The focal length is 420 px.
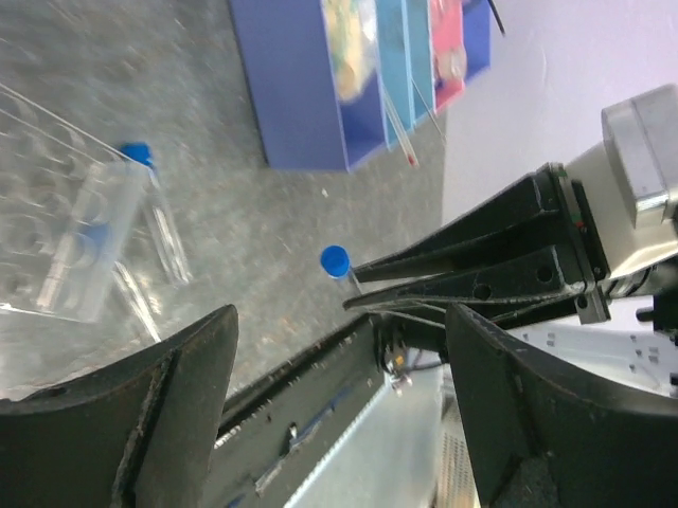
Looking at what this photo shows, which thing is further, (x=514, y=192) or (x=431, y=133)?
(x=431, y=133)

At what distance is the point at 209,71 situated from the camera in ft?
0.871

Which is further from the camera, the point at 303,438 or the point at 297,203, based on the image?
the point at 303,438

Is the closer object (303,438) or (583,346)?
(303,438)

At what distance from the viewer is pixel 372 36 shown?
0.264 metres

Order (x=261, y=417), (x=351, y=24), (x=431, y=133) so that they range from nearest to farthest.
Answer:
(x=351, y=24), (x=261, y=417), (x=431, y=133)

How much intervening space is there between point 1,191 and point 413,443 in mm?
787

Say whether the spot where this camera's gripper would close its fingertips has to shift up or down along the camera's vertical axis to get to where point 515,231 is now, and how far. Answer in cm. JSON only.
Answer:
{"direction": "up", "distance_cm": 3.1}

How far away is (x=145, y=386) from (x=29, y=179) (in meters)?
0.155

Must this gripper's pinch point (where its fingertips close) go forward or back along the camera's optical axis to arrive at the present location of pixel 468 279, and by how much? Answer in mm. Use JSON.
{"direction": "forward", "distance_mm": 63}

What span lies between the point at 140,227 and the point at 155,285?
36 mm

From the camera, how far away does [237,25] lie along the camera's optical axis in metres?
0.278

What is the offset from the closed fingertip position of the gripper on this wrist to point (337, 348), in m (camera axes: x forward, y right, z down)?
(0.312, -0.007, 0.085)

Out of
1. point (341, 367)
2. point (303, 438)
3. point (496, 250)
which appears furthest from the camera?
point (341, 367)

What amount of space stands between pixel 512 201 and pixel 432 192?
1.843 feet

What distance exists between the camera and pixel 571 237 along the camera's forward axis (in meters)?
0.186

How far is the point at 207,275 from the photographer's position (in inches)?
11.06

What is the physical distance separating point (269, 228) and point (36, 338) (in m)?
0.179

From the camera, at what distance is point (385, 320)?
575 mm

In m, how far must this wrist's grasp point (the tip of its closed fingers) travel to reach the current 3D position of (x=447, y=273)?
0.092

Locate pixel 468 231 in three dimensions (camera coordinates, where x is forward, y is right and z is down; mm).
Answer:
(217, 65, -13)

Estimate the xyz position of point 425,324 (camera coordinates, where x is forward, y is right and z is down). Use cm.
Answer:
(59.8, 11.6, 9.9)

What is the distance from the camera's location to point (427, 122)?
2.255 feet

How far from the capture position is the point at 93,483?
0.214ft

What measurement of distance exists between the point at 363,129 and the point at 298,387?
0.803 feet

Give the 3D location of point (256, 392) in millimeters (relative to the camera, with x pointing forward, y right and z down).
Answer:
(347, -74, 114)

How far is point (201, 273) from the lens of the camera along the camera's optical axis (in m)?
0.276
